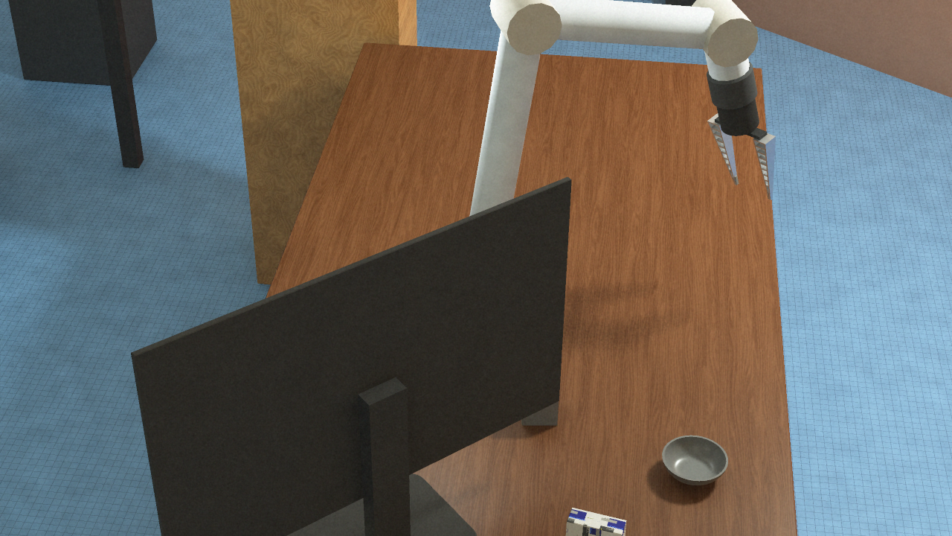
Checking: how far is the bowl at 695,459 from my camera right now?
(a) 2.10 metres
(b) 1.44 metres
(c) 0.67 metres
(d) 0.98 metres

a

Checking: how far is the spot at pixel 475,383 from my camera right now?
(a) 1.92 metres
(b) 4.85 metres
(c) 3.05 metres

a

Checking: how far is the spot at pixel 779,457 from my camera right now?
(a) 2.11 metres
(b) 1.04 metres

a

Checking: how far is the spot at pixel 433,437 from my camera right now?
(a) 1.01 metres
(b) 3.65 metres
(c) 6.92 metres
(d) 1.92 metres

d

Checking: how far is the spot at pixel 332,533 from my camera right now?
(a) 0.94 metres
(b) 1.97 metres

b

